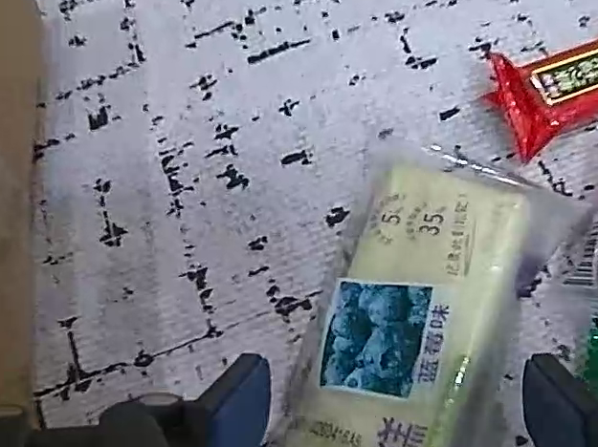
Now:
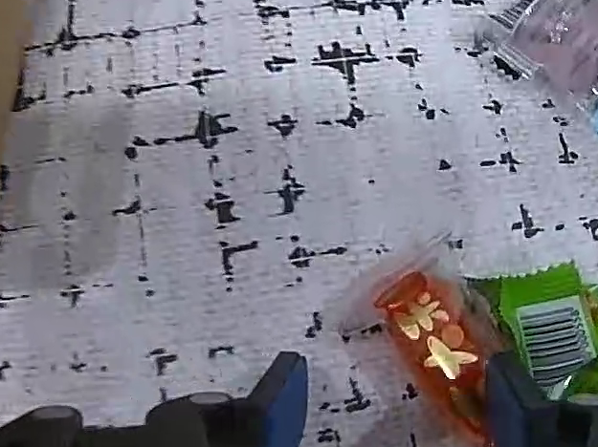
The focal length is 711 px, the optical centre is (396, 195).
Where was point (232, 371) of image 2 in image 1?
out of view
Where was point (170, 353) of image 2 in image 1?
out of view
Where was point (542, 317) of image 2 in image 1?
out of view
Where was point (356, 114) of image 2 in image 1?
hidden
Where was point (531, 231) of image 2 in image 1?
out of view
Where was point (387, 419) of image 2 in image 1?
out of view
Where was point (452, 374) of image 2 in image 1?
out of view
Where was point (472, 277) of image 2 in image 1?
out of view
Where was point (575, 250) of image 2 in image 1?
out of view
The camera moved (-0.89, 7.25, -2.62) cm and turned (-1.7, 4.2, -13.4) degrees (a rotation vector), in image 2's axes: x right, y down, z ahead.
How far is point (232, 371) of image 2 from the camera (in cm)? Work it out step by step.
Same point in image 1: out of view, so can't triangulate
Depth ≈ 17.6 cm
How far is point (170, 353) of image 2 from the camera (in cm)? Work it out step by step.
Same point in image 1: out of view, so can't triangulate
Depth ≈ 17.4 cm
